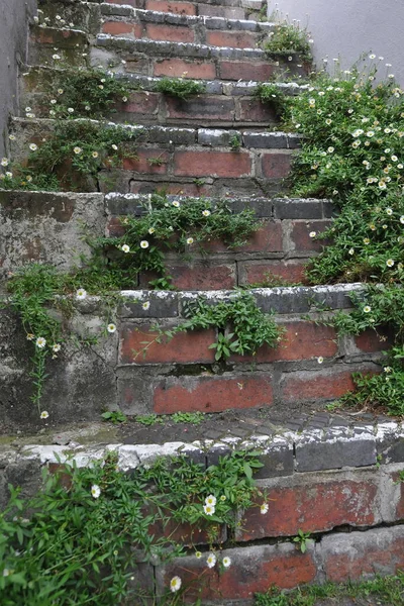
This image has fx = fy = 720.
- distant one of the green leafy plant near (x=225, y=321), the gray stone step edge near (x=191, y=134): gray stone step edge
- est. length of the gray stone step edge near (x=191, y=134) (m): 0.7
